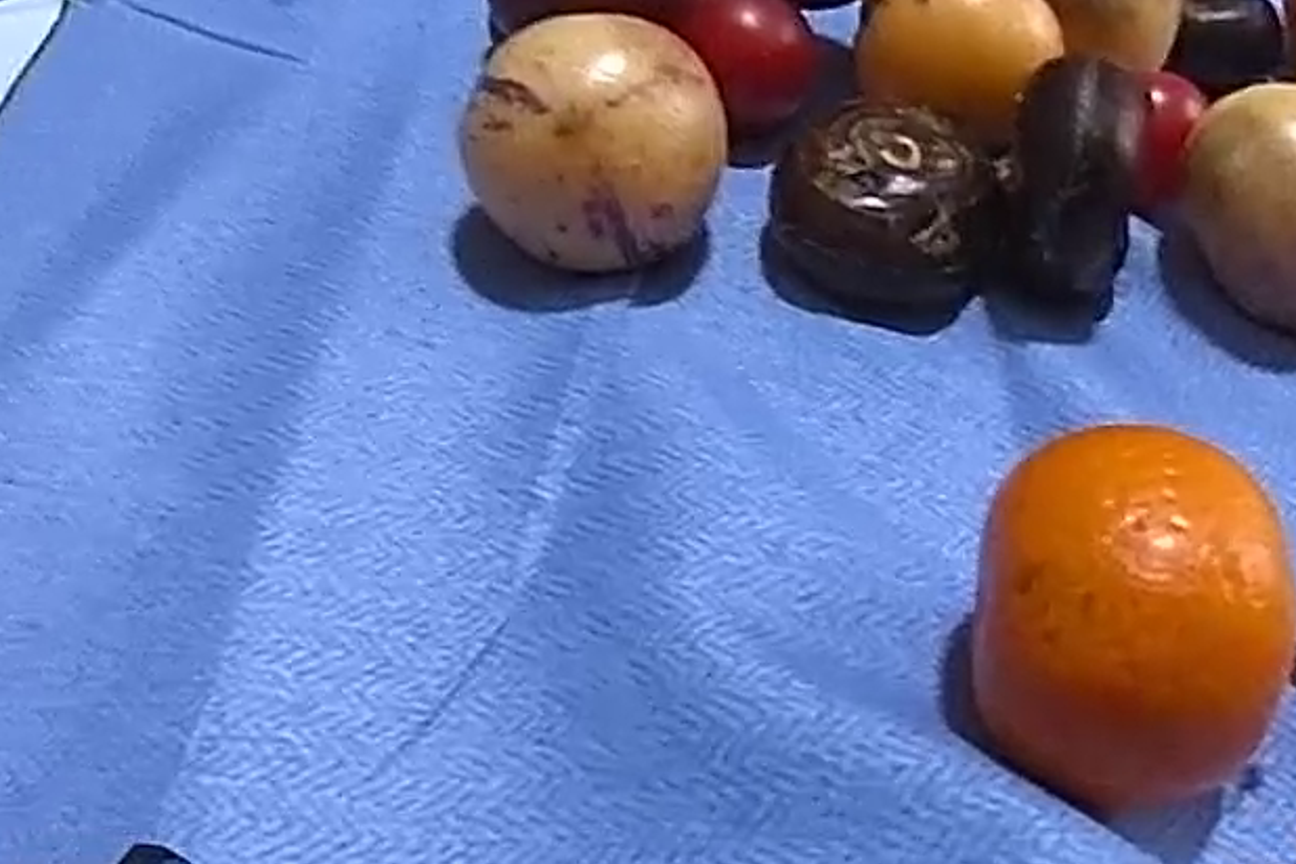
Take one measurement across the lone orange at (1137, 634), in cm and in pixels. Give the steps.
True size ~ 4.6 cm
Endpoints: (1109, 817), (1169, 427)
Size in the image = sqrt((1169 - 1109)**2 + (817 - 427)**2) = 395 px
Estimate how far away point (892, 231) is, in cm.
20.8
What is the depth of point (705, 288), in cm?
22.0
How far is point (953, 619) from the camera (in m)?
0.176
